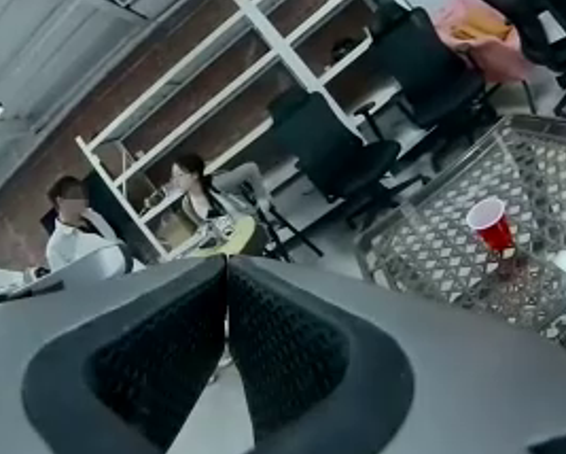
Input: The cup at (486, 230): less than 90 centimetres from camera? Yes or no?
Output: Yes.
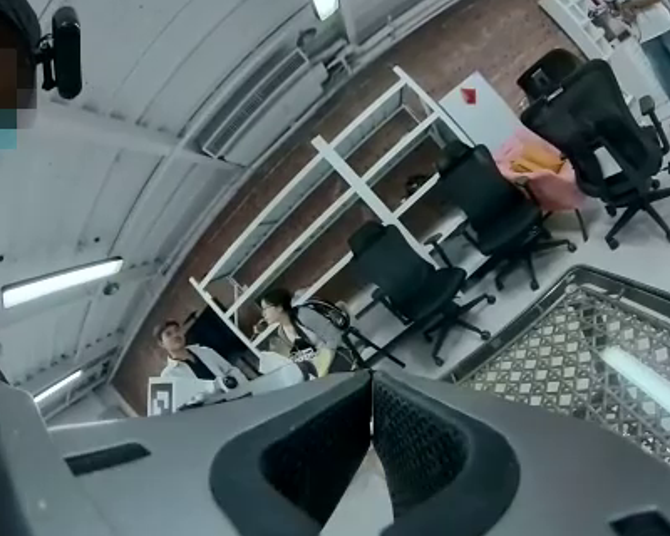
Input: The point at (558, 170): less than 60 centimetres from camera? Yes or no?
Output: No.
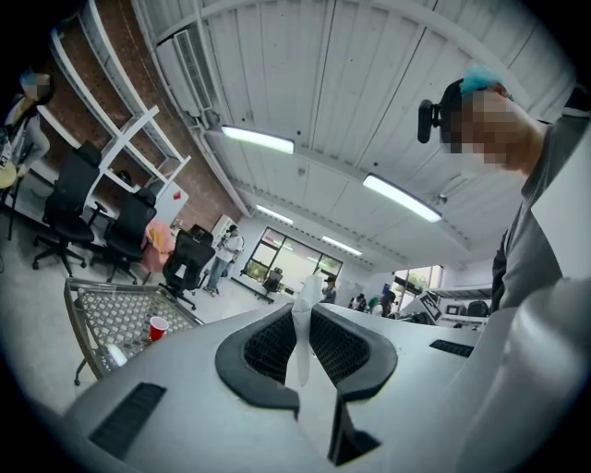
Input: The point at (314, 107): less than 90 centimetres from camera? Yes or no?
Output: No.
